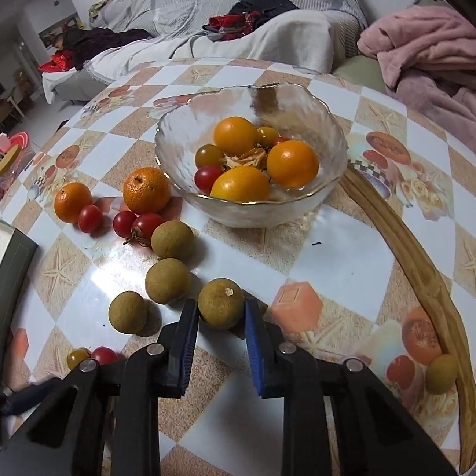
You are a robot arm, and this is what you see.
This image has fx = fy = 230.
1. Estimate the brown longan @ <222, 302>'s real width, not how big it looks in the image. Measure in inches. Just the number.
1.0
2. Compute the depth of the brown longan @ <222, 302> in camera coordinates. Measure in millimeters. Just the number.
110
